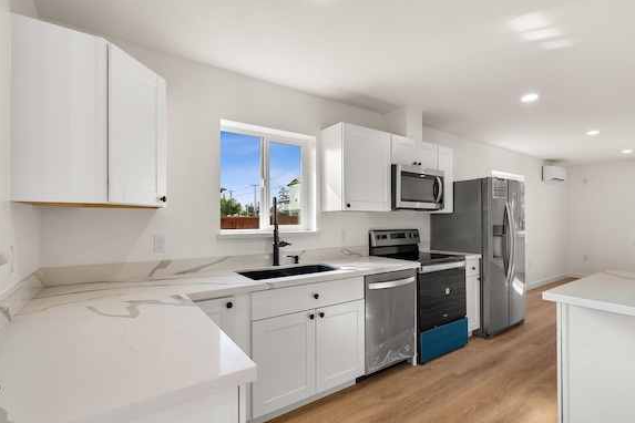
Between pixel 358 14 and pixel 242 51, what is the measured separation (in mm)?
812

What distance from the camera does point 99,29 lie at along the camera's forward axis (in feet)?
6.26

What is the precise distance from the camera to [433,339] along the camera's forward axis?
2.82m

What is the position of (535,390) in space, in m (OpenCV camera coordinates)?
(1.59, 1.31, 2.35)

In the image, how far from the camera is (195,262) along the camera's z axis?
2.23m

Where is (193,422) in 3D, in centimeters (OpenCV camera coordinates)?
(-29, 50, 75)

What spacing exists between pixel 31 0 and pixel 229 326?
1.96 meters

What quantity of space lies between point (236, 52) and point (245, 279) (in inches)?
58.6

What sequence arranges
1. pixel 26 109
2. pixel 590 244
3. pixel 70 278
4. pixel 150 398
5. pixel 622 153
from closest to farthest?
1. pixel 150 398
2. pixel 26 109
3. pixel 70 278
4. pixel 622 153
5. pixel 590 244

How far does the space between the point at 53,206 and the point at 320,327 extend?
1.73 metres

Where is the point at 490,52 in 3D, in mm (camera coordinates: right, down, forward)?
(1142, -1050, 2162)

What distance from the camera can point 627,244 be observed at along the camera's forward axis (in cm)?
591

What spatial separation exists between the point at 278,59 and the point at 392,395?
8.13 feet

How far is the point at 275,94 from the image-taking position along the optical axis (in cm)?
267

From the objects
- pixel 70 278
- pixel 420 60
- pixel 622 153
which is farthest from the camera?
pixel 622 153

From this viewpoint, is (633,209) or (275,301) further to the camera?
(633,209)

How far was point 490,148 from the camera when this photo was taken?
15.7 ft

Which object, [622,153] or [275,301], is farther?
[622,153]

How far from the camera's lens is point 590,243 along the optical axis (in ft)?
20.8

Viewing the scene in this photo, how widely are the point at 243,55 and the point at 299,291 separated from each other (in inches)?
63.9

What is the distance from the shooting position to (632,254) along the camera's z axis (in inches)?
231

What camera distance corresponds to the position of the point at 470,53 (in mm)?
2179

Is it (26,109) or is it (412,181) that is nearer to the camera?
(26,109)
